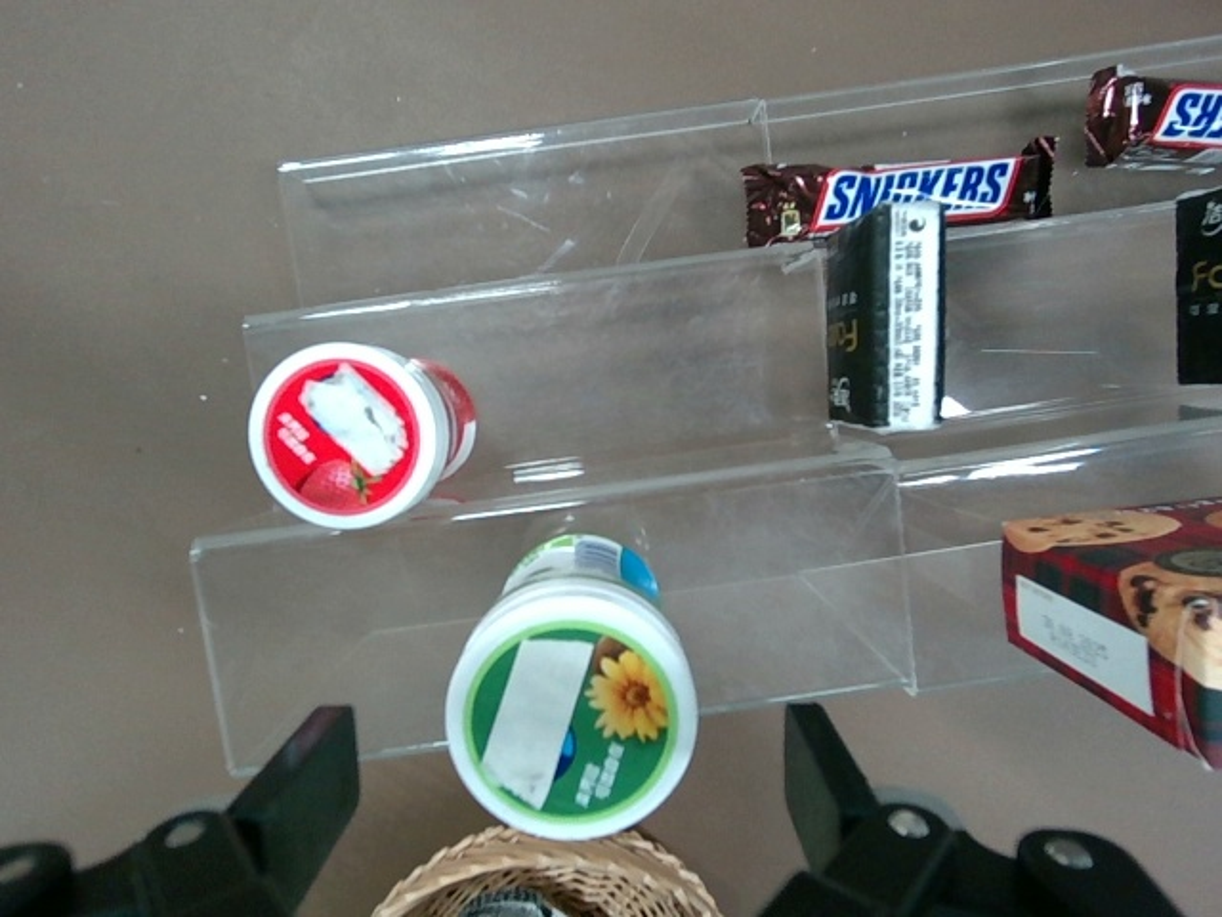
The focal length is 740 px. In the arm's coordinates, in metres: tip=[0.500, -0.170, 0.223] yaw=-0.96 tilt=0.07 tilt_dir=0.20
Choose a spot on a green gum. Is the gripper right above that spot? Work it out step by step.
Green gum: pixel (569, 709)
Spot straight below the gripper: (573, 712)
Error right in the picture ~ -0.001 m
Error up in the picture ~ 0.002 m
Picture right, in the arm's axes = (cos(yaw), sin(yaw)) = (cos(-0.96), sin(-0.96)) = (0.574, -0.819)
Picture up, in the arm's axes = (-sin(yaw), cos(yaw)) = (0.819, 0.574)
Move = error right * picture right + error up * picture up = -0.001 * (0.574, -0.819) + 0.002 * (0.819, 0.574) = (0.001, 0.002) m
New position = tip + move = (0.500, -0.170) + (0.001, 0.002) = (0.501, -0.168) m
Length of the move = sqrt(0.001**2 + 0.002**2) = 0.002 m
Lined up (within 0.02 m)? 0.002 < 0.02, so yes
